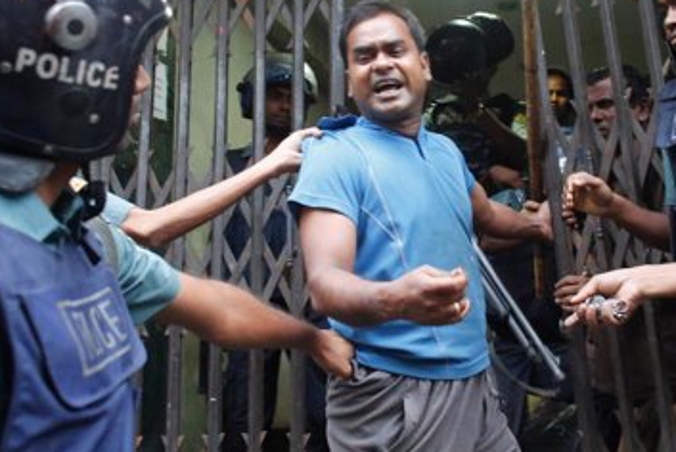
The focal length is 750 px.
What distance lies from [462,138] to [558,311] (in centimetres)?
105

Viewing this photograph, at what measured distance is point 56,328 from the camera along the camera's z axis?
3.72ft

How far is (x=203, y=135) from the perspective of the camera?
540 centimetres

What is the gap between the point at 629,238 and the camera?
296cm

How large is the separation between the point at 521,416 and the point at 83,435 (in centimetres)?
291

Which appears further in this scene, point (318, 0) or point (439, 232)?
point (318, 0)

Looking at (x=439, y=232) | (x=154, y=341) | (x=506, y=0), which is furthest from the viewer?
(x=506, y=0)

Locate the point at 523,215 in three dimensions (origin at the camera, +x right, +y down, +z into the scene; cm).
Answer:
(77, -4, 303)

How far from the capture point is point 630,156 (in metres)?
2.94

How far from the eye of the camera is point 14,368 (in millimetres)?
1058

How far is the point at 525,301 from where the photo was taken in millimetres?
3906

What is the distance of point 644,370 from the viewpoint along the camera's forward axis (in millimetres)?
2873

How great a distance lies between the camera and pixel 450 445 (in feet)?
7.31

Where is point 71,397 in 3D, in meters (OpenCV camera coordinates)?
(-0.37, 0.24, 1.13)

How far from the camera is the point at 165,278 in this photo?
173 centimetres

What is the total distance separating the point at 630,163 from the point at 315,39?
411 cm

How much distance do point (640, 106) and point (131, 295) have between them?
2517 mm

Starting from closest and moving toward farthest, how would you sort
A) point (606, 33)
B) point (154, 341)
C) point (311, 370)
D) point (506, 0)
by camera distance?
point (606, 33) < point (311, 370) < point (154, 341) < point (506, 0)

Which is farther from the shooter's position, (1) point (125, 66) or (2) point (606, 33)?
(2) point (606, 33)

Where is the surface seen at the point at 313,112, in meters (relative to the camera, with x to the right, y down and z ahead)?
(-0.23, -1.10, 7.22)

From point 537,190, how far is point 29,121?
2.29 metres

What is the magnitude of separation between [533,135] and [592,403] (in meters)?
1.11

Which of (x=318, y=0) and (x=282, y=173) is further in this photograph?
(x=318, y=0)
